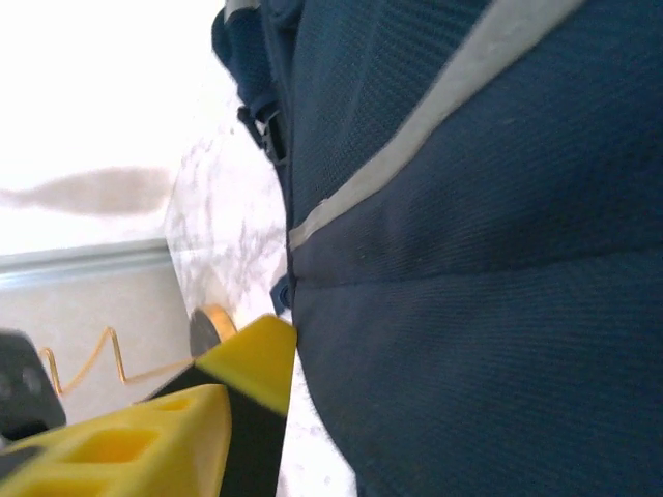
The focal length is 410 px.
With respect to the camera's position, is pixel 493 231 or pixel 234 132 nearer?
pixel 493 231

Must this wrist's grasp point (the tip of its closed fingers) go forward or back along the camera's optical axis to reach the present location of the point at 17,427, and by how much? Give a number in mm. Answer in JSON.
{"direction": "forward", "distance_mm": 40}

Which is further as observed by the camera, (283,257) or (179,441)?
(283,257)

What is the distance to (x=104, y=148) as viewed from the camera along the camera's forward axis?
484 millimetres

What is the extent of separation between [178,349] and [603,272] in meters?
0.70

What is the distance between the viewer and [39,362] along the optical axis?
0.17 metres

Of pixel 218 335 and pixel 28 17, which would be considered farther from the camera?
pixel 218 335

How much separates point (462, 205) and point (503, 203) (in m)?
0.01

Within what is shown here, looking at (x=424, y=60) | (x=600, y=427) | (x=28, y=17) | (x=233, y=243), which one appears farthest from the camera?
(x=233, y=243)

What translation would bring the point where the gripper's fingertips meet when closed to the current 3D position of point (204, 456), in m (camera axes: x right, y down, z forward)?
(-0.023, 0.001, -0.020)

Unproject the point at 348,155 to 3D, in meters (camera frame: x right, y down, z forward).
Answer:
(0.005, -0.029, 0.125)

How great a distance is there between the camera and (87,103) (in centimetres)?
42.0

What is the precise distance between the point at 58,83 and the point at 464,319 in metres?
0.45

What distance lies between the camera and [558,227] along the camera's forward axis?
7.4 centimetres

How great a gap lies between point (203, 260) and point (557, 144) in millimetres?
510

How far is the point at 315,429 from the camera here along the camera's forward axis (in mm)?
353

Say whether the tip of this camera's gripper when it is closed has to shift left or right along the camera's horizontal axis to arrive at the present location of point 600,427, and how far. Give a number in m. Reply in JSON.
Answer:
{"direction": "right", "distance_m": 0.042}

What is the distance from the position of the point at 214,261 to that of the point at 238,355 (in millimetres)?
384

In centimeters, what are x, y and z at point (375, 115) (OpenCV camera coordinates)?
(1.2, -3.7, 11.0)

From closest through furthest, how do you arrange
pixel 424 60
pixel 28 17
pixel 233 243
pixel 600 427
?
1. pixel 600 427
2. pixel 424 60
3. pixel 28 17
4. pixel 233 243

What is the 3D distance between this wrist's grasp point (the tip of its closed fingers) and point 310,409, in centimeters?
28.2

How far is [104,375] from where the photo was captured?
1.994 ft

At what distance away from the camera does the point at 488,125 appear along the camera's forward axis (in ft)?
0.26

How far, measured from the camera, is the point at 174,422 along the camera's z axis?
0.07m

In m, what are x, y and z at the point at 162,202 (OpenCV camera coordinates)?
(-0.261, -0.077, 0.628)

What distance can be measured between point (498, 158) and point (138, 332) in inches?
27.38

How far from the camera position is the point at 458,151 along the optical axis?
0.287 feet
